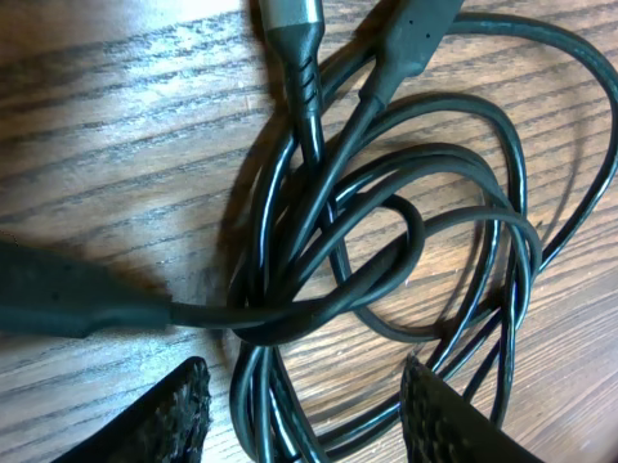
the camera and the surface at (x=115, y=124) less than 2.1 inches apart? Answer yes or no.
no

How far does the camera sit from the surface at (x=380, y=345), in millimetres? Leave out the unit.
148

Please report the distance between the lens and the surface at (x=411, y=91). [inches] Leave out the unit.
4.3

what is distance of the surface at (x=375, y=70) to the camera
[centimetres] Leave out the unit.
9.6

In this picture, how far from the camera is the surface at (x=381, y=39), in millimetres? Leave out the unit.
93

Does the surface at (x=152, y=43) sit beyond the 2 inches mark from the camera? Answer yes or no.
yes

